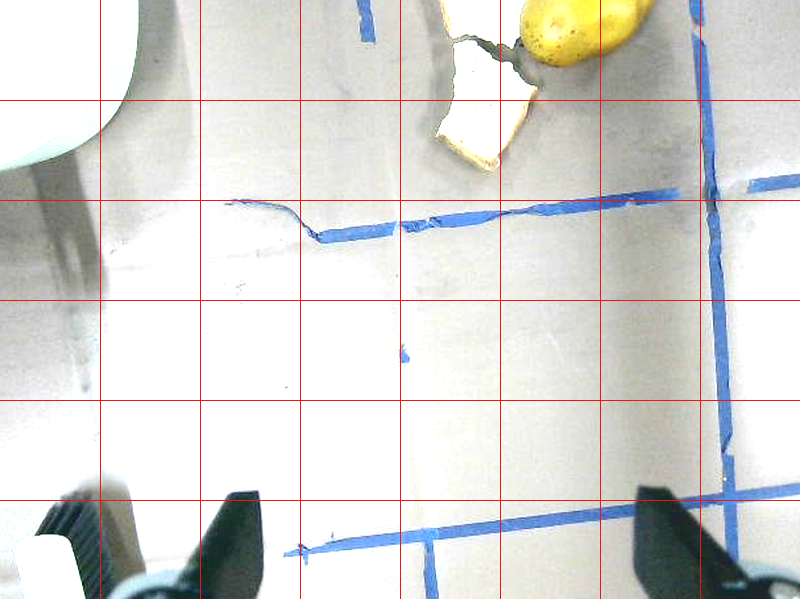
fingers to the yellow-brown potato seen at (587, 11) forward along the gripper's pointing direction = 25.2 cm
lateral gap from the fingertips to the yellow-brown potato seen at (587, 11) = 10.5 cm right
